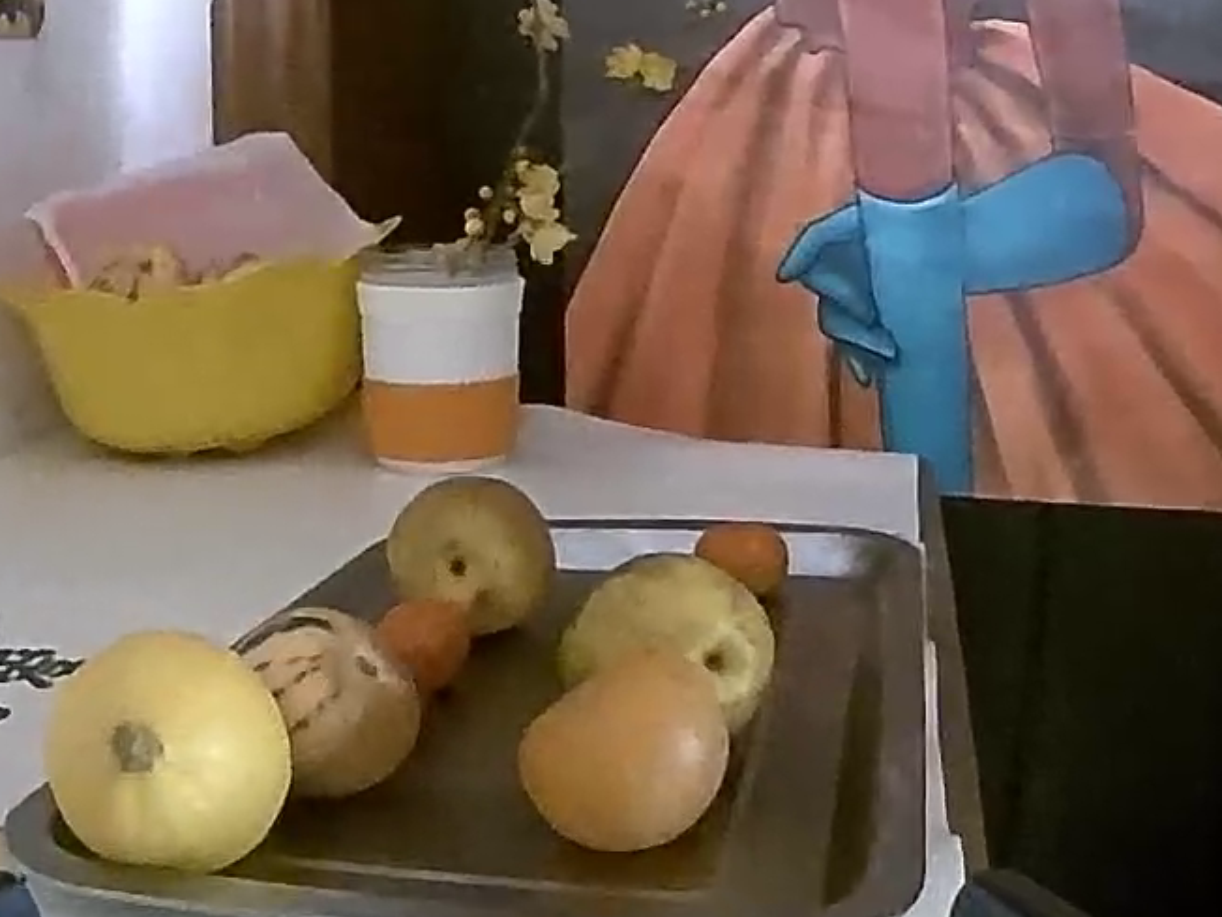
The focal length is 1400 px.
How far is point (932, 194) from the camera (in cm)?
92.3
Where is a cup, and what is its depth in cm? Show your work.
Position in the image: (441, 315)
Endpoints: (364, 360), (520, 360)
Size in pixels = 520 − 364 = 156 px
Real size ≈ 7.6 cm
Distance = focal length × real size ÷ size in pixels = 1400 × 7.6 ÷ 156 = 68.2 cm
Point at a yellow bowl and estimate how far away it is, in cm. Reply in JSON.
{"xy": [233, 366], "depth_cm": 67.6}
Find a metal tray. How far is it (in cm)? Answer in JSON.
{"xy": [806, 848], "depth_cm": 30.6}
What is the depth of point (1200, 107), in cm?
85.2
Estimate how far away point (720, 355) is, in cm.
99.8
